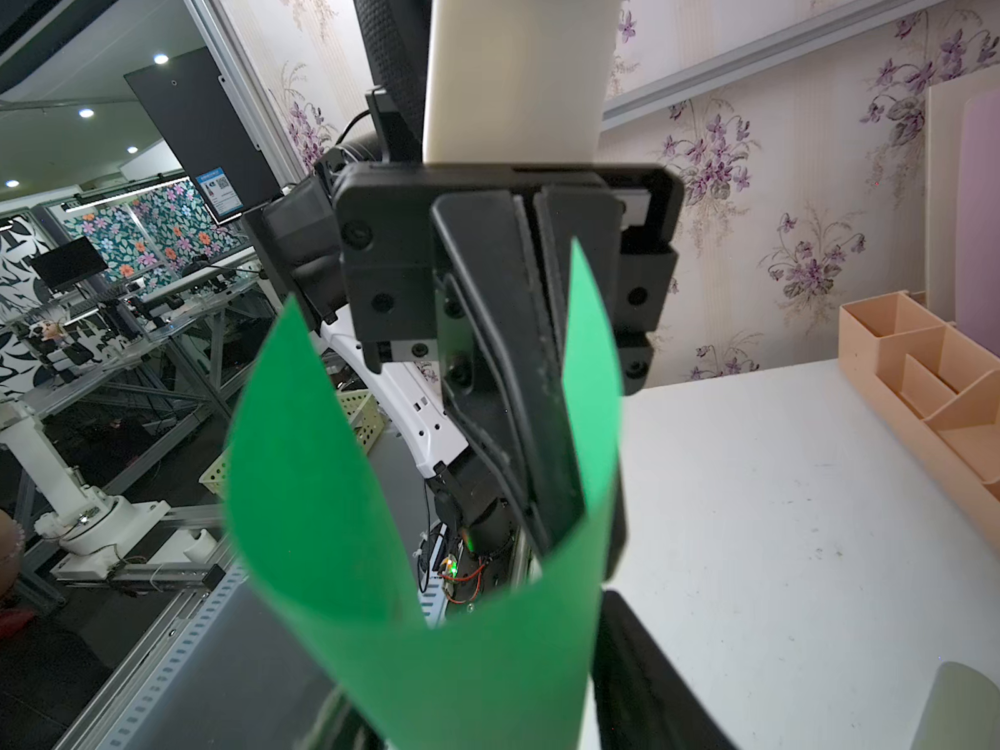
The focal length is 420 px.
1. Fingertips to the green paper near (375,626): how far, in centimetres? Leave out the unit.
6.0
